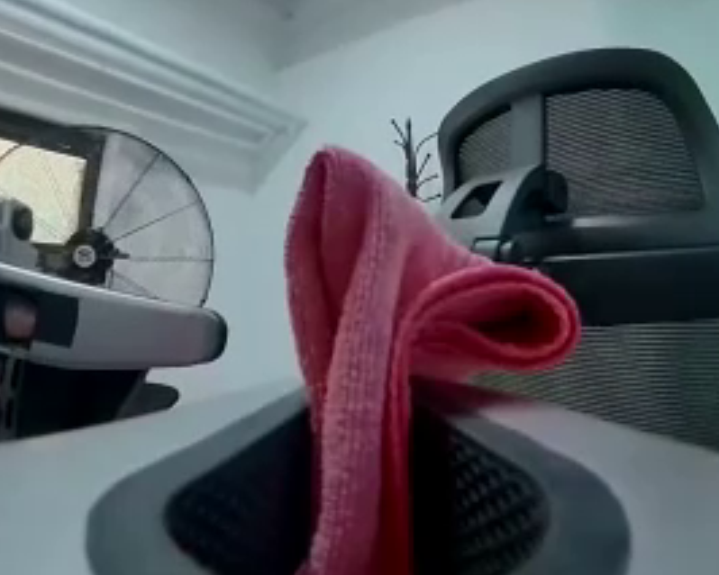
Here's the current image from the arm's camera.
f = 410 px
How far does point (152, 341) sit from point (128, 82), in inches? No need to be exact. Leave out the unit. 92
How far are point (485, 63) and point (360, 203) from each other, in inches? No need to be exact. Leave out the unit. 82
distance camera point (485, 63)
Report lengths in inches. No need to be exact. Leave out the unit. 70
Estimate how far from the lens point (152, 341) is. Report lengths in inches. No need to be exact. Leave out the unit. 6
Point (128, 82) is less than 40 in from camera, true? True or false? False.
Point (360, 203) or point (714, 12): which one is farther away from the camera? point (714, 12)
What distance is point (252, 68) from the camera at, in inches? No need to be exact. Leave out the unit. 101
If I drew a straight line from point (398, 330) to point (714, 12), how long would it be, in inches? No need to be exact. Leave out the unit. 83
